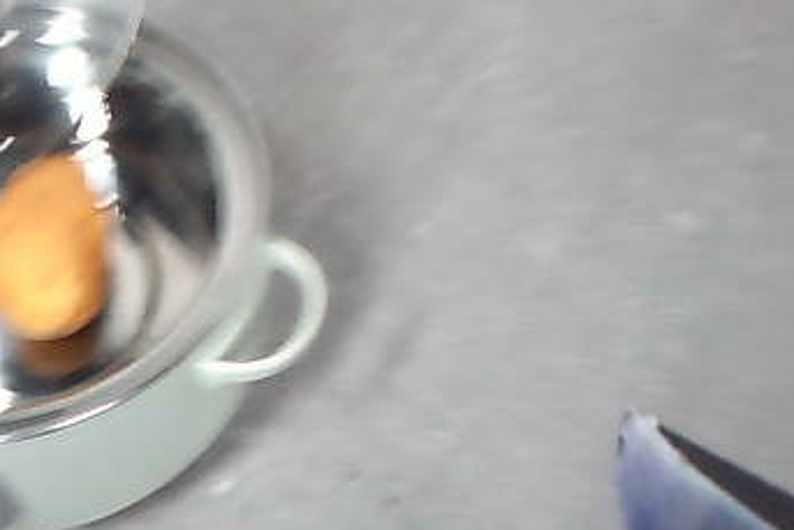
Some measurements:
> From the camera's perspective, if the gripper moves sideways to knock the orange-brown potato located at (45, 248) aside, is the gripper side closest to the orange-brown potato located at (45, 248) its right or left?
left
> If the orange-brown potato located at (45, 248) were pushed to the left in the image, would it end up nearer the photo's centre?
no
